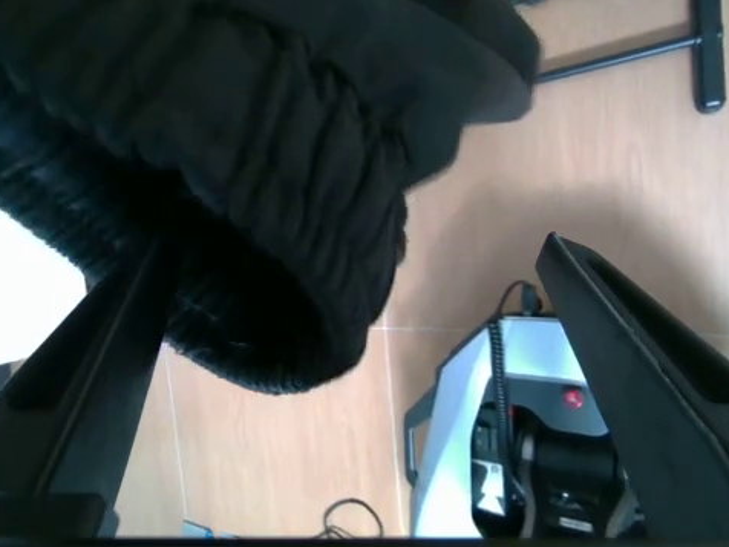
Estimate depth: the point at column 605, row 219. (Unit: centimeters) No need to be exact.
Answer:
104 cm
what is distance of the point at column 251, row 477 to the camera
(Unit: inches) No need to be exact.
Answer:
63 in
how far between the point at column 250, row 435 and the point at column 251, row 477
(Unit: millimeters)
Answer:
140 mm
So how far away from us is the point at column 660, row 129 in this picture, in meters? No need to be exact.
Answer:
0.99 m
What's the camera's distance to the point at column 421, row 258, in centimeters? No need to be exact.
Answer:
123 cm
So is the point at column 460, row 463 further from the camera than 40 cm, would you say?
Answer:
Yes
